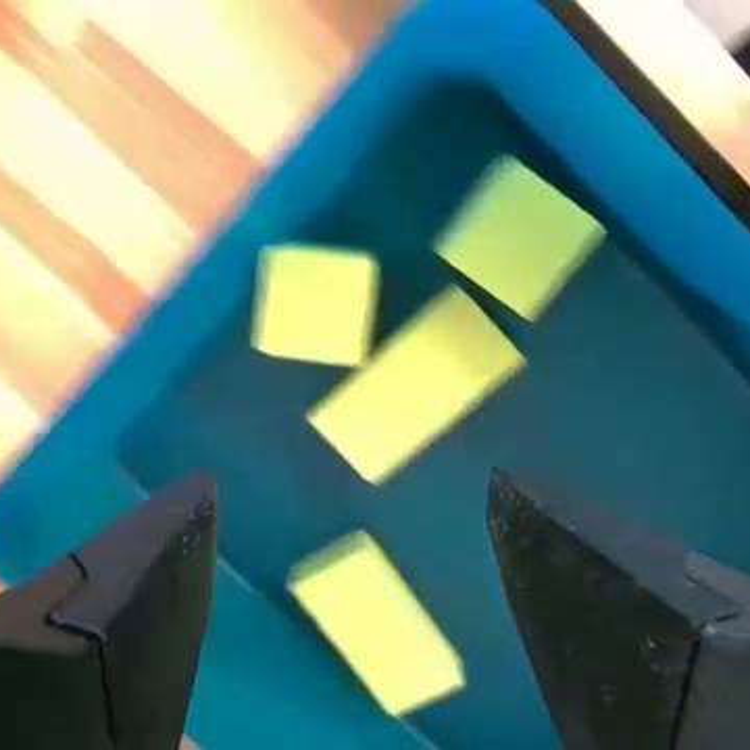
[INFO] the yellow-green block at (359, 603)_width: 3.2 centimetres
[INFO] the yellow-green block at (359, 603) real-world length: 6.7 centimetres
